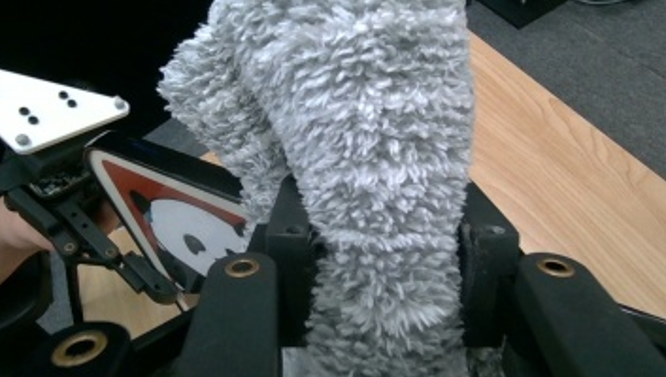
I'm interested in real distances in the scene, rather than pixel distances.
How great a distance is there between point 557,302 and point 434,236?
0.078 feet

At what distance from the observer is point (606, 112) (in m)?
1.125

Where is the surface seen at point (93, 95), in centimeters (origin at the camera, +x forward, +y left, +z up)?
(23.9, 13.9, 5.4)

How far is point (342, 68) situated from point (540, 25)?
1.539 m

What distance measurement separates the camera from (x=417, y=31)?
0.246ft

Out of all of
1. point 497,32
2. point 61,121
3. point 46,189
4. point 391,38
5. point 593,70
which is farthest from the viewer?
point 497,32

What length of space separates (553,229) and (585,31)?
120.5cm

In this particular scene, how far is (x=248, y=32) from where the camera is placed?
81 mm

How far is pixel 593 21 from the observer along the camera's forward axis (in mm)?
1289

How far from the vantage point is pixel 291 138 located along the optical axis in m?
0.083

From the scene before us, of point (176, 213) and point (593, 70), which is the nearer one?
point (176, 213)

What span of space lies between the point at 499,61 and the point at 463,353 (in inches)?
19.67

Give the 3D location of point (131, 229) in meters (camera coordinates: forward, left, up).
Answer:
(0.225, 0.110, -0.022)

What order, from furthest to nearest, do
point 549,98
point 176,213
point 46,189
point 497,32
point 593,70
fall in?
point 497,32
point 593,70
point 549,98
point 46,189
point 176,213

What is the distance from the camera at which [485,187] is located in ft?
1.406

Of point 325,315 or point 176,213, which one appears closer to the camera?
point 325,315

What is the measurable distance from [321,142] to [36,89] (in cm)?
22.1

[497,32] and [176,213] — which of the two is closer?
[176,213]

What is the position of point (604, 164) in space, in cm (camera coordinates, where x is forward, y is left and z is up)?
(40.5, -27.4, 2.4)

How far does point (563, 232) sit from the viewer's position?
384 millimetres

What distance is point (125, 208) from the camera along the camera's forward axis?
8.30 inches

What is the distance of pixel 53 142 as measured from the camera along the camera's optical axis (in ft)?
0.721
